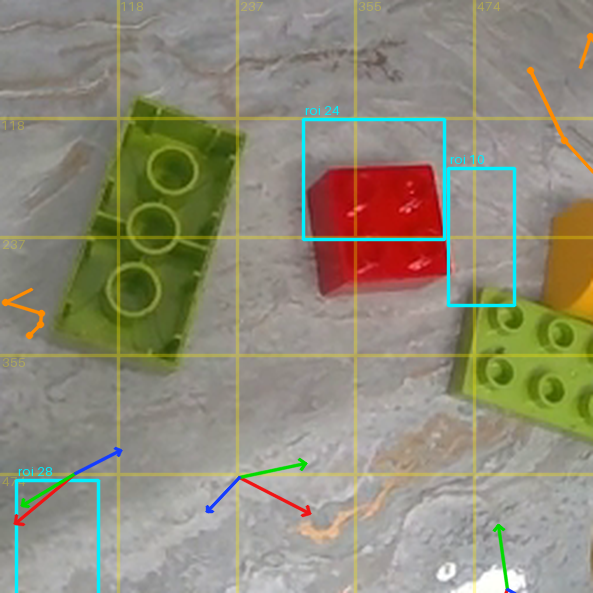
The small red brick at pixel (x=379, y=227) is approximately 3.6 cm in width.
